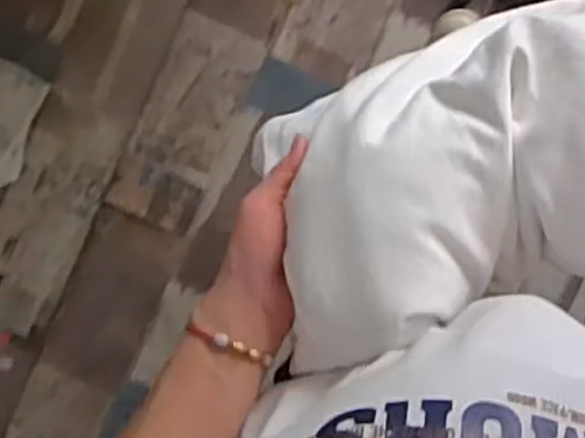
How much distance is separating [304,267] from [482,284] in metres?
0.12

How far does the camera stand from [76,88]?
1.54 metres

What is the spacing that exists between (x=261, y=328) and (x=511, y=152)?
7.70 inches

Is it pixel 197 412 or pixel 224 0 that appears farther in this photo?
pixel 224 0

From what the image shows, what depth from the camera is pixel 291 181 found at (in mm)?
545

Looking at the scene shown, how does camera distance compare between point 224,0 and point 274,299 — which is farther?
point 224,0

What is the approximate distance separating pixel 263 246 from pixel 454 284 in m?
0.12

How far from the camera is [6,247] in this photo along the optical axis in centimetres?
160.1

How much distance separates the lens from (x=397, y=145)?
512 mm

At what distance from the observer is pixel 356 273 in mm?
492

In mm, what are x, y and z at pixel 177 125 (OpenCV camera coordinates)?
(-200, -168, 1519)

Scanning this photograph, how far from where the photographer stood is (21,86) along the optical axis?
5.085 feet

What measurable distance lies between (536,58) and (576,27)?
36 millimetres

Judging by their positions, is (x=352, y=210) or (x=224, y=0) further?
(x=224, y=0)

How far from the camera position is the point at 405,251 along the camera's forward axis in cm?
49.4

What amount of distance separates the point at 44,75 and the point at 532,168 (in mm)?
1218

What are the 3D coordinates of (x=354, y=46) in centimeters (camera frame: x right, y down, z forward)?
(11.4, -30.3, 144.0)

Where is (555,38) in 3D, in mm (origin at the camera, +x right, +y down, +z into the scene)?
(176, -120, 526)

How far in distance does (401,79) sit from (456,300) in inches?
6.51

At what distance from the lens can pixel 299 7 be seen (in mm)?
1461

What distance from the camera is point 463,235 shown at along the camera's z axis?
51.7 cm
